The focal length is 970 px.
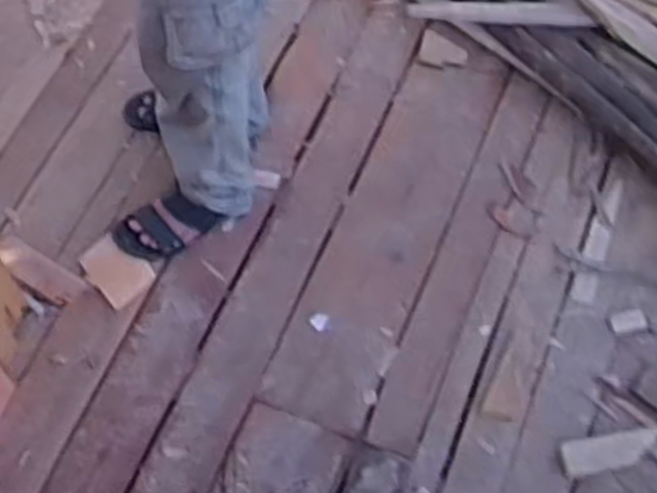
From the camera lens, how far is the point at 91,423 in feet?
5.253

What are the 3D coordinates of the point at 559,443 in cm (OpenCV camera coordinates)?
(38.2, 32.5, 161.0)

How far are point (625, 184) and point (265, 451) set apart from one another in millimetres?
826

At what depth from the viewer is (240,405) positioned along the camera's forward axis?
162.4 centimetres

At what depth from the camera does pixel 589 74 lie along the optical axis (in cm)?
184.9

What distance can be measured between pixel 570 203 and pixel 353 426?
0.593 meters

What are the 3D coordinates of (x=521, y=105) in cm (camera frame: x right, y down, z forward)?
(37.7, -27.4, 189.8)

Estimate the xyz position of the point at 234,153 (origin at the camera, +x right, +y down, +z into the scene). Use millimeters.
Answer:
(-160, -159, 1657)

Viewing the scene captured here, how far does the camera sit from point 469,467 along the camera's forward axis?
1.587 meters

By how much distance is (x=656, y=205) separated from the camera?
1795 mm

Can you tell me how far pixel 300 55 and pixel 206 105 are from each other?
48.7 centimetres

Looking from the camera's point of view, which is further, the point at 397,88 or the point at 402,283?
the point at 397,88

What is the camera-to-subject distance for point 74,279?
1.702m

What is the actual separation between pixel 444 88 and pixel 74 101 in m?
0.733

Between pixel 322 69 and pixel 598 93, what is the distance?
1.764 feet

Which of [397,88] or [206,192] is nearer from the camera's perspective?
[206,192]

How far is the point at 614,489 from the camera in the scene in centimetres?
157.3

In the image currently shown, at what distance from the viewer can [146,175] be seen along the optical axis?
5.816ft

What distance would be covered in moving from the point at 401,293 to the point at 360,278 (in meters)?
0.078

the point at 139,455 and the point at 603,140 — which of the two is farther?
the point at 603,140

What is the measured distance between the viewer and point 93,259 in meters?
1.715
